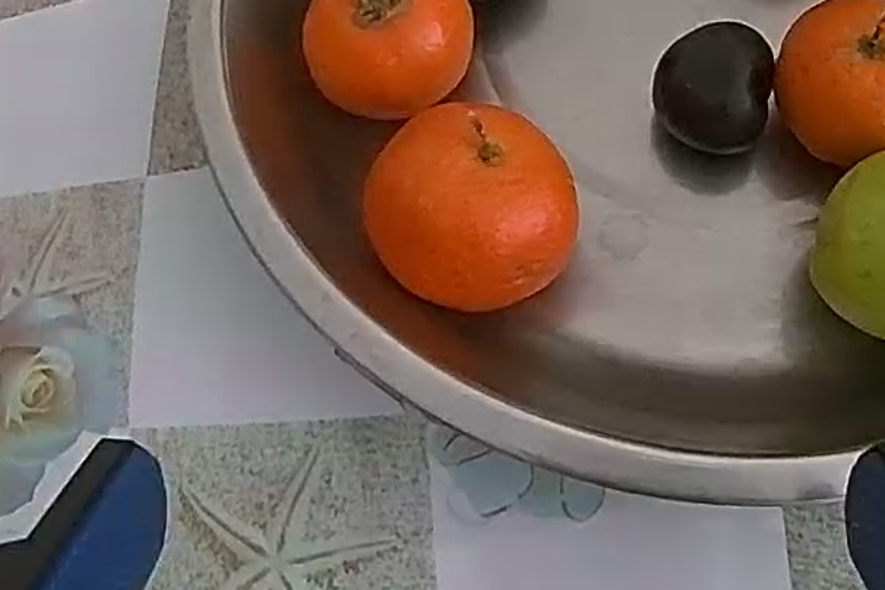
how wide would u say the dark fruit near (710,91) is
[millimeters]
25 millimeters

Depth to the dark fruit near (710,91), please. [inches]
6.9 inches

